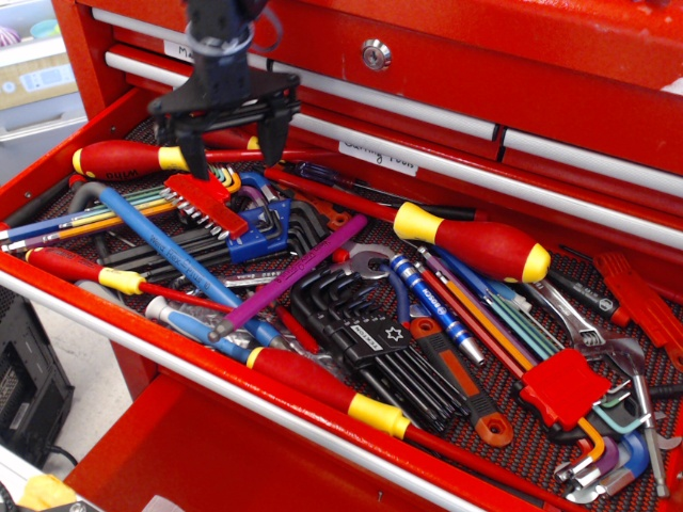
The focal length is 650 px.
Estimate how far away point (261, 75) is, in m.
0.438
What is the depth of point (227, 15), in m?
0.366
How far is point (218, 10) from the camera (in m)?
0.365
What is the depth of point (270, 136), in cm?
45.2
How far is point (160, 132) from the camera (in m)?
0.425
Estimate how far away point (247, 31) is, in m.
0.391
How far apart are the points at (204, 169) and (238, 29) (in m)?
0.110
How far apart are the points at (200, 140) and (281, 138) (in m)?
0.058
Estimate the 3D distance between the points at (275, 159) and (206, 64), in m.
0.099
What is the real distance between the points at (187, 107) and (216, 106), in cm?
1.8
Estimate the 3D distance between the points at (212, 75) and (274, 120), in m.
0.058
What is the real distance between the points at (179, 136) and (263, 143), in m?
0.077
